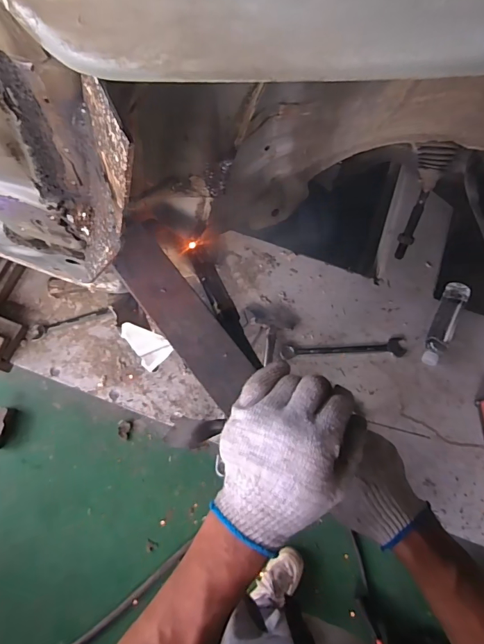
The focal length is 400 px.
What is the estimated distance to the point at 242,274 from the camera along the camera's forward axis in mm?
998

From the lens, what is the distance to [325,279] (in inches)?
39.69

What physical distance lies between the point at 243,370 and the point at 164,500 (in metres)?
1.183

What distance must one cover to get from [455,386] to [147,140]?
2.975 feet

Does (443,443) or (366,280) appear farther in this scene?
(366,280)

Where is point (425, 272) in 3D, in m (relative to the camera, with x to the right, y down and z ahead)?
(0.468, -0.127, 1.006)

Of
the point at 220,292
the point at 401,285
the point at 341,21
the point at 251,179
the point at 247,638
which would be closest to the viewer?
the point at 341,21

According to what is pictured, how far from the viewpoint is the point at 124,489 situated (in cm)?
137.3

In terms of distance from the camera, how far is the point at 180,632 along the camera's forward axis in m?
0.295

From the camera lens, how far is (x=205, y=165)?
340 mm

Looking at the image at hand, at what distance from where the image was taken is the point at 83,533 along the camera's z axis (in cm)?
133.7

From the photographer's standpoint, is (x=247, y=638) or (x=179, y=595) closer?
(x=179, y=595)

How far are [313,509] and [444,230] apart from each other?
3.043ft

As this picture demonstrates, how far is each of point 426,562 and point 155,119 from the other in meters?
0.438

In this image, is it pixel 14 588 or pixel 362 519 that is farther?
pixel 14 588

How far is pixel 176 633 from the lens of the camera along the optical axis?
295mm

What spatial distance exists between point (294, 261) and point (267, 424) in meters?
0.750

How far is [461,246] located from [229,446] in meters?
1.082

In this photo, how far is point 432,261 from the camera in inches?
39.82

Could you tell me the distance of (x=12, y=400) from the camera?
1426 mm

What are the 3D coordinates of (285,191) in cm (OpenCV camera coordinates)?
(6.6, -20.0, 60.4)

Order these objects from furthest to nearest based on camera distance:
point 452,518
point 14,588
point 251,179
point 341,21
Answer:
point 14,588
point 452,518
point 251,179
point 341,21

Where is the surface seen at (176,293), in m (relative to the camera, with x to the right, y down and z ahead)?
(-0.062, -0.027, 0.374)
